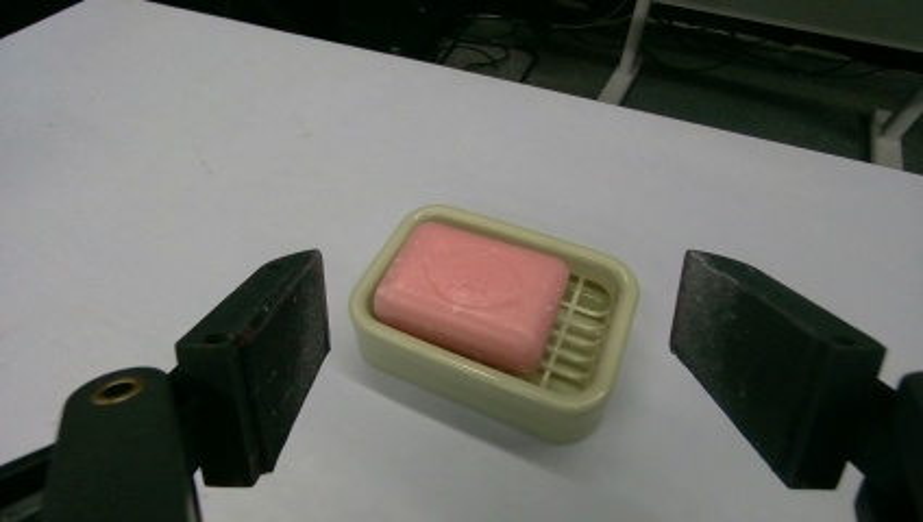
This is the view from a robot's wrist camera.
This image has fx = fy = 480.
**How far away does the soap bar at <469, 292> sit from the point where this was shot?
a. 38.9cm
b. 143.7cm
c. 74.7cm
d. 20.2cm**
d

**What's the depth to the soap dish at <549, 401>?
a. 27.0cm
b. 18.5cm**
b

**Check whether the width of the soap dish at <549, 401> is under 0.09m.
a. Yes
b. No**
b

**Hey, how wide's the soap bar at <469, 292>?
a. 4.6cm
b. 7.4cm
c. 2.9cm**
b

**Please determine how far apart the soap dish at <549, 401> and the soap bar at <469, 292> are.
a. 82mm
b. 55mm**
b

